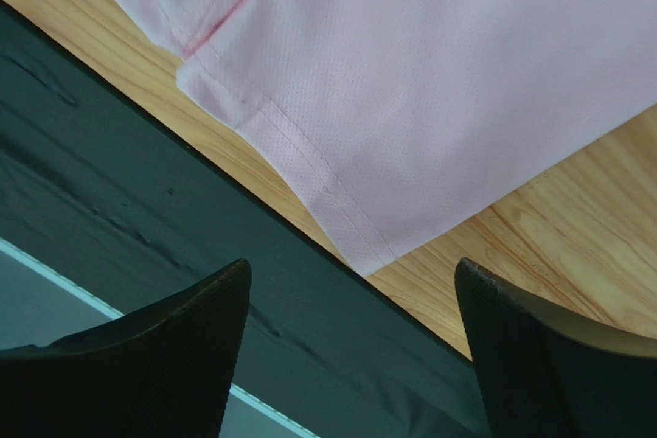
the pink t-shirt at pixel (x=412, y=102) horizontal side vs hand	right
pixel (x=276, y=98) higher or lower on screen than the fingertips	higher
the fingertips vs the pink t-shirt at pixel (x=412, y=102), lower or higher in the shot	lower
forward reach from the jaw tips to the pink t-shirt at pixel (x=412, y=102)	1.8 in
